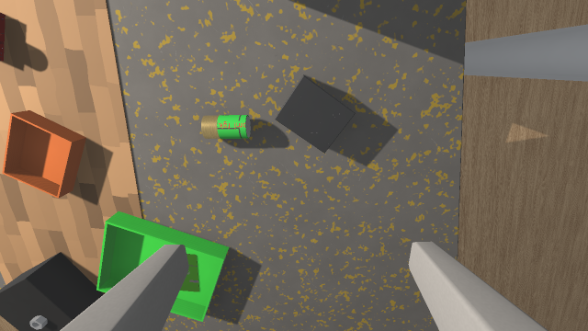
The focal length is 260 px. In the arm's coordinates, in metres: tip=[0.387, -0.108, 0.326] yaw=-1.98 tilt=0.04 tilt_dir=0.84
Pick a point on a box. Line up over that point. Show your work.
Box: pixel (314, 114)
Going straight down, the gripper lands at: (303, 120)
Offset right in the picture ≈ 0.014 m
Offset up in the picture ≈ 0.008 m
Picture right, in the arm's axes = (cos(yaw), sin(yaw)) = (cos(-1.98), sin(-1.98)) = (-0.398, -0.917)
Picture up, in the arm's axes = (-sin(yaw), cos(yaw)) = (0.917, -0.398)
Move = offset right × picture right + offset up × picture up = 0.014 × (-0.398, -0.917) + 0.008 × (0.917, -0.398) = (0.002, -0.016) m
Goal = tip + move = (0.387, -0.108) + (0.002, -0.016) = (0.389, -0.124) m
Length of the move = √(0.002² + (-0.016)²) = 0.016 m
Lined up already (within 0.02 m)? 0.016 < 0.02, so yes
